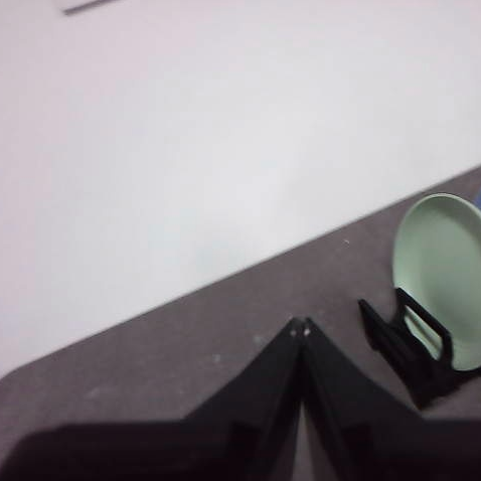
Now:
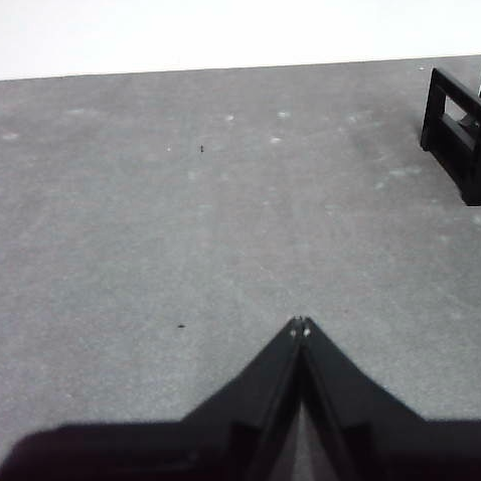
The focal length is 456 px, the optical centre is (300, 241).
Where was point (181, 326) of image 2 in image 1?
out of view
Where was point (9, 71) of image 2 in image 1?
[18, 360]
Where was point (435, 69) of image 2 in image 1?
[359, 298]
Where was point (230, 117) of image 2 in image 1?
[217, 357]
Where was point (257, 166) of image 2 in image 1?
hidden
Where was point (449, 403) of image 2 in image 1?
out of view
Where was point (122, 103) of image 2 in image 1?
[125, 368]
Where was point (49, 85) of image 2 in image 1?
[57, 363]
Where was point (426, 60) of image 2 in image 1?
[348, 229]
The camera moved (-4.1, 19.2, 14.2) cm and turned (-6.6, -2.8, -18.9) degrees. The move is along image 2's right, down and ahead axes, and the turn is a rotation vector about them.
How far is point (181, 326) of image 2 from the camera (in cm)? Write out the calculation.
In image 1: out of view, so can't triangulate
Depth by eye ≈ 27.1 cm
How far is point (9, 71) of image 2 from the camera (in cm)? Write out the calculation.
In image 1: (18, 360)
Lens distortion: small
Without the rotation = (18, 360) rotated by (6.6, 2.8, 18.9) degrees = (37, 214)
Disparity in y = 214 - 71 = 143 px
Pixels from centre = 214 - 241 = -27 px
Depth = (focal length × move down - pixels from centre × move ahead) / disparity = (456 × 19.2 - (-27) × 14.2) / 143 = (8755.2 - (-383.4)) / 143 = 9138.6 / 143 = 63.9 cm
